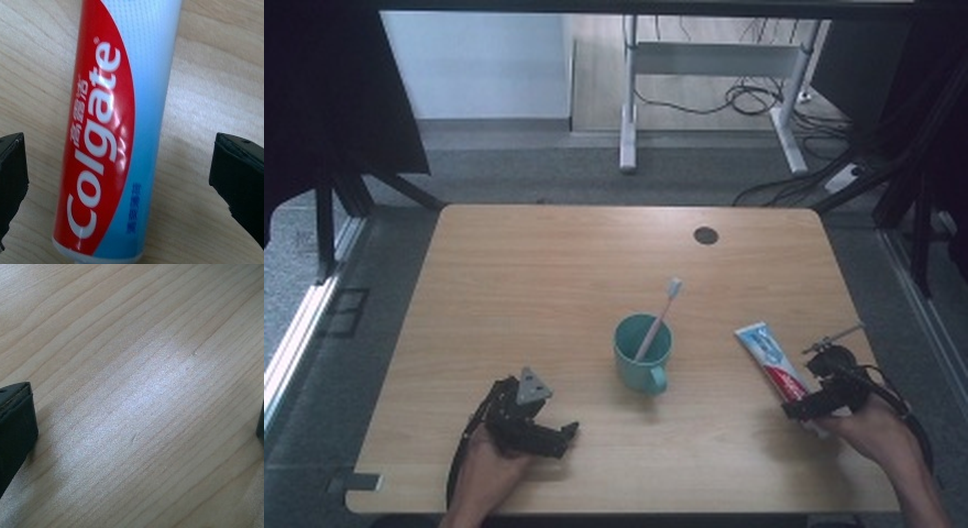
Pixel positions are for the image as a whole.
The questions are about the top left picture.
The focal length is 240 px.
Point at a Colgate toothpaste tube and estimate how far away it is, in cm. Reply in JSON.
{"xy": [112, 126], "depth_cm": 8.7}
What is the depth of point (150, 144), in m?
0.09
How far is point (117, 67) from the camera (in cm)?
8.9
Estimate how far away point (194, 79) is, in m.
0.12
